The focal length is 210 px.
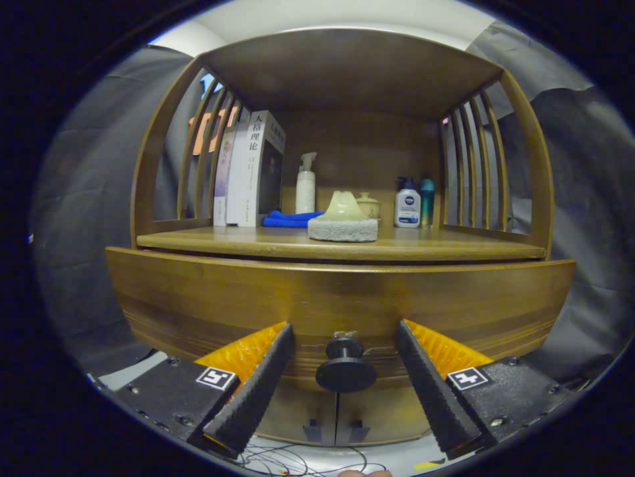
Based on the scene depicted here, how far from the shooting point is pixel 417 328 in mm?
121

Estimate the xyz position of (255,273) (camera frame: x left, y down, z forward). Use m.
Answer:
(0.044, 0.028, 0.143)

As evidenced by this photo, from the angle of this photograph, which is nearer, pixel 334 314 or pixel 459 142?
pixel 334 314

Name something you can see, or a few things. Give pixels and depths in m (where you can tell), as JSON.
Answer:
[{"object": "blue cloth", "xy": [289, 218], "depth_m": 0.431}, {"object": "pump bottle", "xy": [305, 183], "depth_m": 0.517}, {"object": "drawer", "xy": [342, 298], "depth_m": 0.140}, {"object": "books", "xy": [249, 172], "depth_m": 0.389}, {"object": "small bottles", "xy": [414, 204], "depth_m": 0.487}, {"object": "pale handle", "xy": [342, 221]}]

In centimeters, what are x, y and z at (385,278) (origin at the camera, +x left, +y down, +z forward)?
(-4.5, 3.1, 13.5)

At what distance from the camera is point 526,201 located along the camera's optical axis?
1.667 ft

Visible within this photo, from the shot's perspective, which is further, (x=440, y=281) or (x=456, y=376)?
(x=440, y=281)

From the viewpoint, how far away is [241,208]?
0.399 meters

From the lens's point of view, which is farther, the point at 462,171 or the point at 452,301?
the point at 462,171

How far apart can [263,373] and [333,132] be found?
0.627 metres

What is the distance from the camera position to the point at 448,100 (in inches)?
12.65

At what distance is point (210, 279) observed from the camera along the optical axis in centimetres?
14.8

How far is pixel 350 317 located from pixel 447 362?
0.258 feet

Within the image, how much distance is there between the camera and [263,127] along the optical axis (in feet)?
1.222

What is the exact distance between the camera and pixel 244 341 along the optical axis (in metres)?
0.112

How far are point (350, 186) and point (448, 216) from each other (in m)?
0.274

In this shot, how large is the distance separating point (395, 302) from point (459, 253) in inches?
2.75

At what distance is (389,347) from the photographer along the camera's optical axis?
0.141 m
